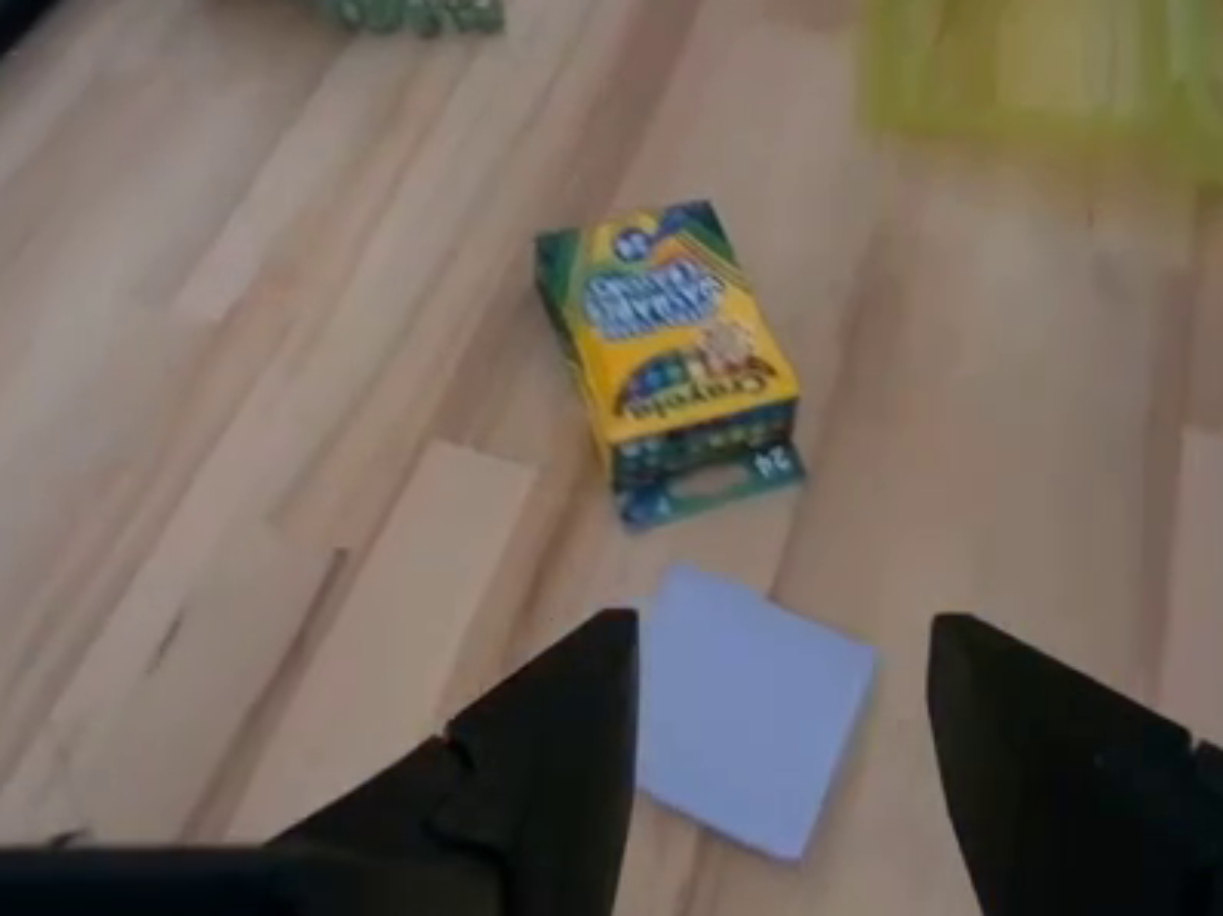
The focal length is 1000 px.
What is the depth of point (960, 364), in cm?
40.4
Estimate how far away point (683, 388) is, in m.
0.355
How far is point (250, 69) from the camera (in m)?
0.444
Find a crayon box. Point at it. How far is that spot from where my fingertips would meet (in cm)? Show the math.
Where the fingertips would meet: pixel (799, 670), depth ≈ 11.0 cm
Crayon box: pixel (665, 348), depth ≈ 36.5 cm
Forward = object depth - fingertip depth = 36.5 - 11.0 = 25.5 cm
Right of the fingertips ≈ -2.5 cm
Down from the fingertips ≈ -7.3 cm
Total distance = √(forward² + right² + down²) = √(25.5² + (-2.5)² + (-7.3)²) = 26.6 cm
